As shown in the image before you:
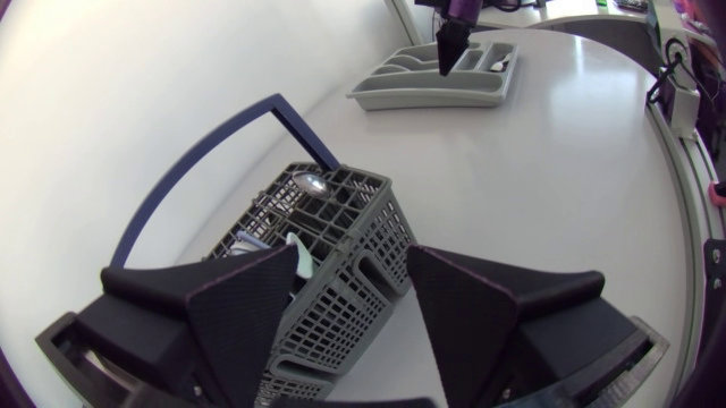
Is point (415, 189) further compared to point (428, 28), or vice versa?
point (428, 28)

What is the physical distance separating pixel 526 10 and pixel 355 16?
0.777 m

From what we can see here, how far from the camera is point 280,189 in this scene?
0.263 m

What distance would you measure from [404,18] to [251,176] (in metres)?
0.764

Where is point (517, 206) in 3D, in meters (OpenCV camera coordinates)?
(0.183, 0.024, 0.241)

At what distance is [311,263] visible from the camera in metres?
0.161

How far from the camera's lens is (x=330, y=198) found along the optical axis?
20.4 centimetres

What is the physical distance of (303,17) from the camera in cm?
75.6

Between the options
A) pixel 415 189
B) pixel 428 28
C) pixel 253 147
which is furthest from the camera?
pixel 428 28

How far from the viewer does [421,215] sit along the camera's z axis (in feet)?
0.991

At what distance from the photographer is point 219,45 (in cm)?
57.4

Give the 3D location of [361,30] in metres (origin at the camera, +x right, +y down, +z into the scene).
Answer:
(0.039, -0.670, 0.968)

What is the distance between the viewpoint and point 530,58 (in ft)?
1.446

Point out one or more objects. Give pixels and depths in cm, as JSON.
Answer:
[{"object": "metal utensil tops", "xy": [309, 180], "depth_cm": 20.4}]

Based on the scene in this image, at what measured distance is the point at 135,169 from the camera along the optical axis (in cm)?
45.8

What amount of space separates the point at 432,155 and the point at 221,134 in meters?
0.297

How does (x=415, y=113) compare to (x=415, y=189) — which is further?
(x=415, y=113)

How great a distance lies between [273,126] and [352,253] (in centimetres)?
65.4
